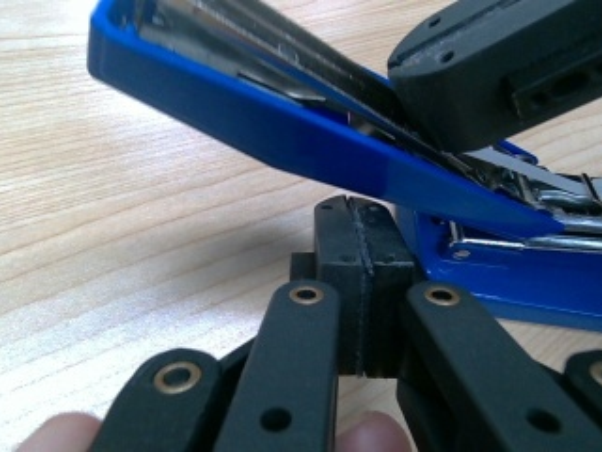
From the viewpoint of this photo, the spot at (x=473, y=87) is 0.073 metres away.
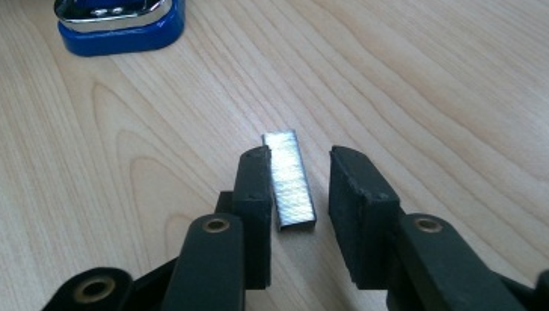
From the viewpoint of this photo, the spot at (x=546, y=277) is 0.056 metres away.
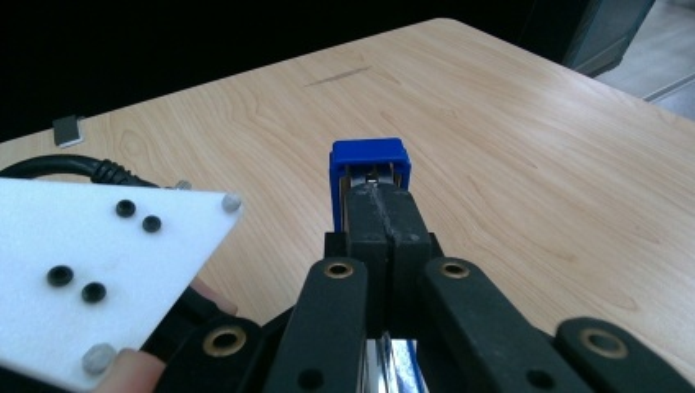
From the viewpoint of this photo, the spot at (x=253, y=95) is 0.390 metres away.
